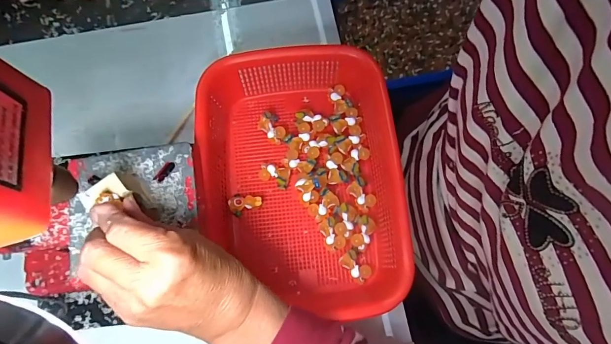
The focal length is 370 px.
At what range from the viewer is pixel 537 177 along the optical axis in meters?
0.210

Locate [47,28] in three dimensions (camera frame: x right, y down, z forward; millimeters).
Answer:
(-308, -171, 439)

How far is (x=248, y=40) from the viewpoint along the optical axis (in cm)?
43.1

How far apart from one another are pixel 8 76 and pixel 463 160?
27.2 centimetres

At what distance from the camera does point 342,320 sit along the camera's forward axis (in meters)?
0.296

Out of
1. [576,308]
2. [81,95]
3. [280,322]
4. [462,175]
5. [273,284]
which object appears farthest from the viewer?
[81,95]

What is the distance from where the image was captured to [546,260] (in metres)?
0.221

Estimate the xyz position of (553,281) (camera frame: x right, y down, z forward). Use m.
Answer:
(0.146, 0.064, 0.216)

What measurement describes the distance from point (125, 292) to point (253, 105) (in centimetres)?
24.1

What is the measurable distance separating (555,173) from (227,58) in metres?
0.283

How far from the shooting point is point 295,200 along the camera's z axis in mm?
378

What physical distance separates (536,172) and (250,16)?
0.361m

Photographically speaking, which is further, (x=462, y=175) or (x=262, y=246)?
(x=262, y=246)

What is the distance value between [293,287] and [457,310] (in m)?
0.209

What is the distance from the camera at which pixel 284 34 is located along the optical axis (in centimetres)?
43.6

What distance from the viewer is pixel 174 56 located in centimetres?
43.4

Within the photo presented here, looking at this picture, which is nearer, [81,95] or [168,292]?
[168,292]

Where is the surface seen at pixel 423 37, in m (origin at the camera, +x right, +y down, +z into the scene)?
(0.308, -0.350, 0.960)

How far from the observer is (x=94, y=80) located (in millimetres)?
422

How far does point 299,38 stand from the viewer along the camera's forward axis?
43.7 cm

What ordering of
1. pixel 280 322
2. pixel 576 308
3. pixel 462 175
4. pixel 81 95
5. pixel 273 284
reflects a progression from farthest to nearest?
1. pixel 81 95
2. pixel 273 284
3. pixel 462 175
4. pixel 280 322
5. pixel 576 308

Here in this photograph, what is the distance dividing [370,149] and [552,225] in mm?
193

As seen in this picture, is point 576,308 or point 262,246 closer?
point 576,308
